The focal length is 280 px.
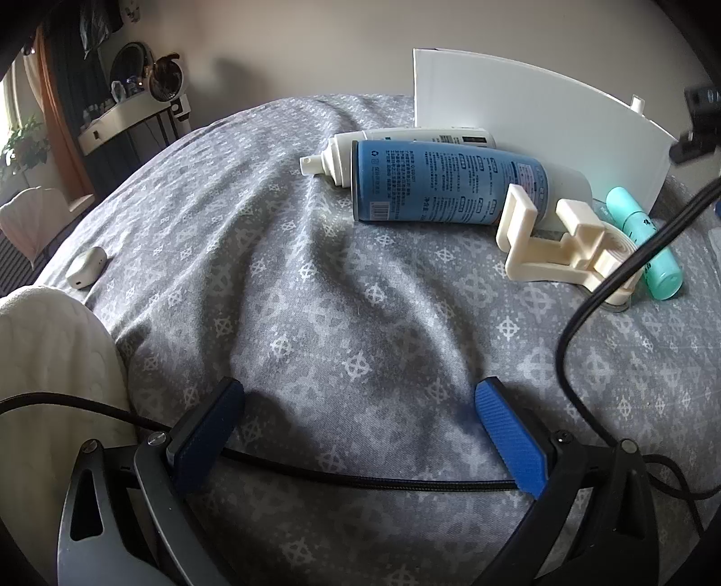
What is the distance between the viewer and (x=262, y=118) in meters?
0.417

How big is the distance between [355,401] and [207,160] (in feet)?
1.217

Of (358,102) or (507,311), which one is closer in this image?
(507,311)

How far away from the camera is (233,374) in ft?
0.400

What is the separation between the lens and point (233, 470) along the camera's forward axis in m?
0.093

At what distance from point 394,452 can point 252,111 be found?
647 millimetres

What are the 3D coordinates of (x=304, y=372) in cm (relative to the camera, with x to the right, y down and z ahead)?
(-2.4, 3.4, 12.1)

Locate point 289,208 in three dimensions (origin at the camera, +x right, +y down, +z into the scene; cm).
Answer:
(-5.1, -6.9, 20.1)

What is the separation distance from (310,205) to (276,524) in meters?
0.196

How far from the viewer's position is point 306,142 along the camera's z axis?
0.958 ft

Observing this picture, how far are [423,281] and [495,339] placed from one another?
50 millimetres

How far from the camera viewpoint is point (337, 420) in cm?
10.7

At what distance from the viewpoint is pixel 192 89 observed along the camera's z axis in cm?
90.7

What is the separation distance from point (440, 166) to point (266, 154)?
0.737 ft

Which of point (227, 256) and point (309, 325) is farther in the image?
point (227, 256)

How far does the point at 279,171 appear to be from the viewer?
241 millimetres

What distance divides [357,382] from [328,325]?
0.109 feet

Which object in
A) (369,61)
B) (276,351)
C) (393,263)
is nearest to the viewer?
(276,351)

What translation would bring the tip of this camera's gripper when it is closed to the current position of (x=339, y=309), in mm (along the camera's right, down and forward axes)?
(-9, -29, 10)

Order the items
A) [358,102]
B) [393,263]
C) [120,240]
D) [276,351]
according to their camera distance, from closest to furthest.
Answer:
[276,351] → [393,263] → [120,240] → [358,102]

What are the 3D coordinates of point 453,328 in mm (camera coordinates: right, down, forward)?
(47, 15, 130)

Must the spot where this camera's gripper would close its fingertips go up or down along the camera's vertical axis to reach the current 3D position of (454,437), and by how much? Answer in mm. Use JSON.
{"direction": "down", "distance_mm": 22}

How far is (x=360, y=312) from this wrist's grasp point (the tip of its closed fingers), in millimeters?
29

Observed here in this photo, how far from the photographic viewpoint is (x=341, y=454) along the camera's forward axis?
0.098m

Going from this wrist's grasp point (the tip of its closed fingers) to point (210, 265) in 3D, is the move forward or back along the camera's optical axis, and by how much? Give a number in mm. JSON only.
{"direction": "forward", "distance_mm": 32}

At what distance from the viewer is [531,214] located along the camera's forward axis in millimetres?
120
